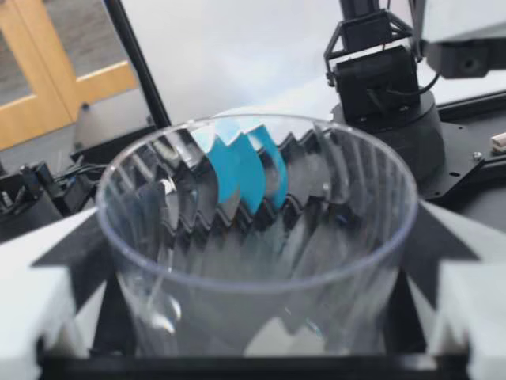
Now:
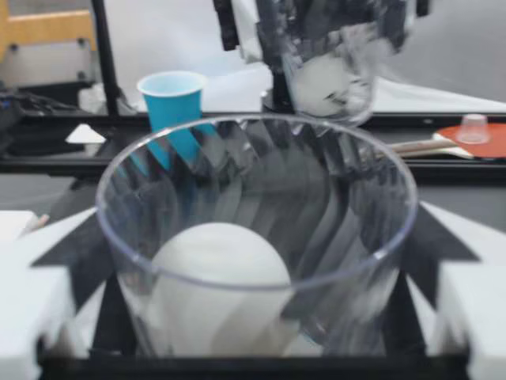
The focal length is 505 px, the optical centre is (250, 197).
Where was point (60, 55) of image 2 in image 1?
[127, 103]
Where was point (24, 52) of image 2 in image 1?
[95, 109]
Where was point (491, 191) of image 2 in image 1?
out of view
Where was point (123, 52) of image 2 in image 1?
[176, 99]
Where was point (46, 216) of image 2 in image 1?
hidden
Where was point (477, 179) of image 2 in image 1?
out of view
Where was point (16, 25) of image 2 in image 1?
[85, 84]
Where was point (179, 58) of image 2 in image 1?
[234, 90]
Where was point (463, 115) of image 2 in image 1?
out of view
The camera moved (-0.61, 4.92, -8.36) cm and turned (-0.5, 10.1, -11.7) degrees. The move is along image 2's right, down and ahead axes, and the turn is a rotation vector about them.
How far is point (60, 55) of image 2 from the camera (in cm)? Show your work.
Match in image 1: (127, 103)
Lens distortion: small
Corrected for the turn = (127, 103) rotated by (0.5, -10.1, 11.7) degrees = (52, 59)
Parallax in x = 52 - 60 = -8 px, too small to triangulate
Depth by eye ≈ 267.8 cm
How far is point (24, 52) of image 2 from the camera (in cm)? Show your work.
Match in image 1: (95, 109)
Lens distortion: small
Corrected for the turn = (95, 109) rotated by (0.5, -10.1, 11.7) degrees = (15, 57)
Parallax in x = 15 - 24 = -9 px, too small to triangulate
Depth by eye ≈ 271.9 cm
